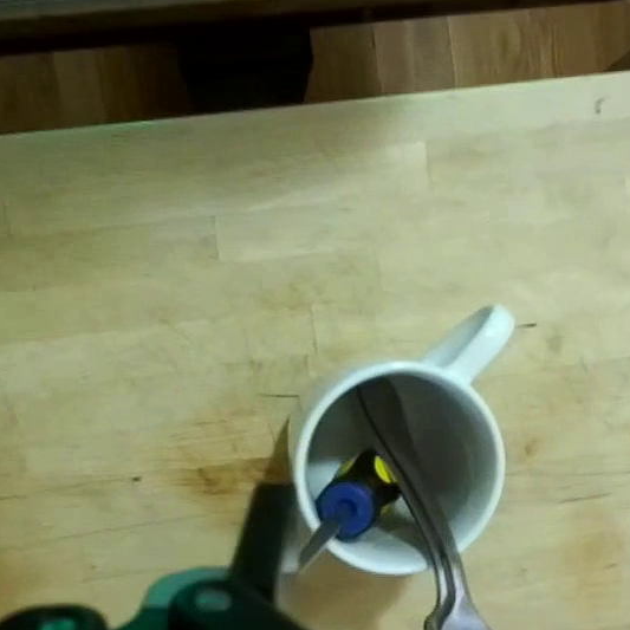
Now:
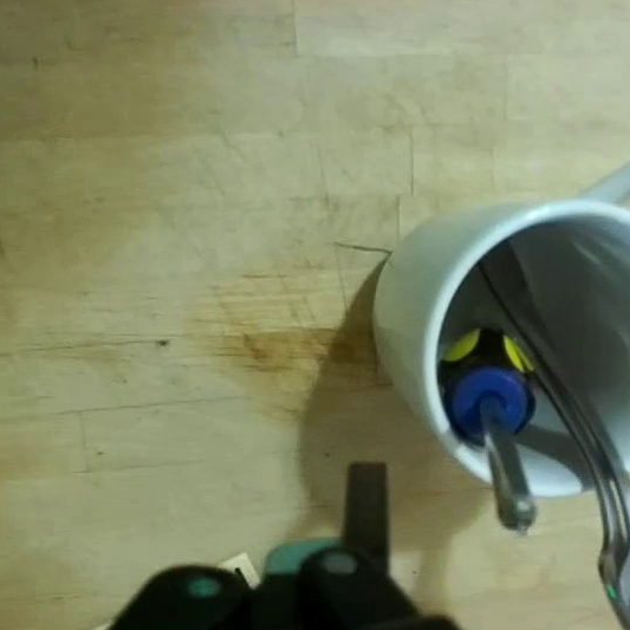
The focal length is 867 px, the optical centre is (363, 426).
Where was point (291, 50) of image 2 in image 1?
[216, 261]
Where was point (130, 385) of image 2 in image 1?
[113, 512]
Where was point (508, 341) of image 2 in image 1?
[379, 459]
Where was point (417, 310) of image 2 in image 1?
[296, 444]
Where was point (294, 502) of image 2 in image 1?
hidden
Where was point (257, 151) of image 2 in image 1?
[196, 334]
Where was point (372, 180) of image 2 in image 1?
[285, 345]
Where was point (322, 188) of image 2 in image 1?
[247, 355]
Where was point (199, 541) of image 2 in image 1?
out of view
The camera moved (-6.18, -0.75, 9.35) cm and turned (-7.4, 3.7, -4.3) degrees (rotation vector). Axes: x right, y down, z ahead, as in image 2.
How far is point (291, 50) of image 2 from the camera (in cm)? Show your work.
Match in image 1: (216, 261)
Lens distortion: small
Corrected for the turn = (216, 261) rotated by (7.4, -3.7, 4.3) degrees = (169, 125)
Disparity in x = 169 - 291 = -122 px
Pixels from centre = 169 - 363 = -194 px
Depth = (focal length * move right - pixels from centre * move ahead) / disparity = (867 * (-6.18) - (-194) * 9.35) / (-122) = (-5358.06 - (-1813.9)) / (-122) = -3544.16 / (-122) = 29.1 cm
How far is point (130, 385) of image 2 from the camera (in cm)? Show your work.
Match in image 1: (113, 512)
Lens distortion: small
Corrected for the turn = (113, 512) rotated by (7.4, -3.7, 4.3) degrees = (50, 379)
Disparity in x = 50 - 130 = -80 px
Pixels from centre = 50 - 363 = -313 px
Depth = (focal length * move right - pixels from centre * move ahead) / disparity = (867 * (-6.18) - (-313) * 9.35) / (-80) = (-5358.06 - (-2926.55)) / (-80) = -2431.51 / (-80) = 30.4 cm
